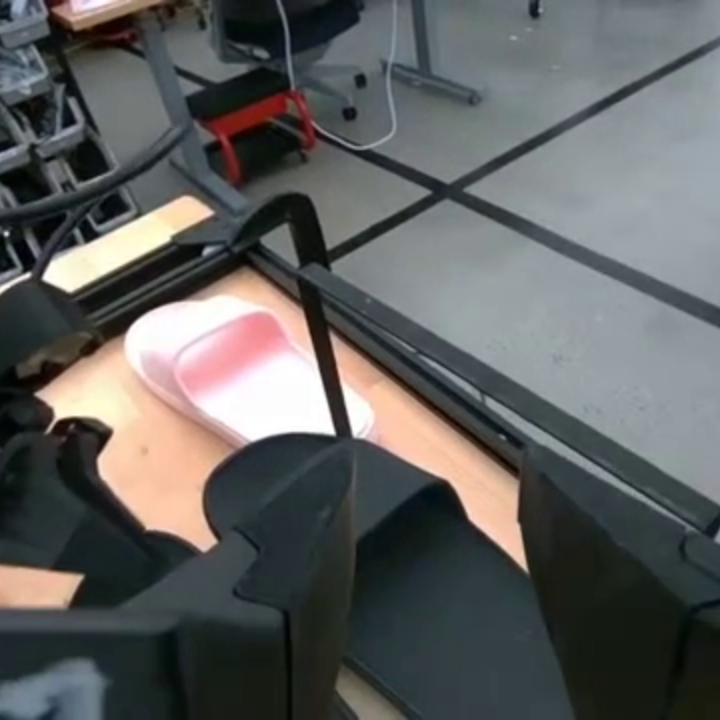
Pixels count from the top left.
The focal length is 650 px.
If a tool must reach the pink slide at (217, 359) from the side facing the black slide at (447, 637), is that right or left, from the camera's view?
right
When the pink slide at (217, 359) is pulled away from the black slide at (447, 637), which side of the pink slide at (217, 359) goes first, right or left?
left
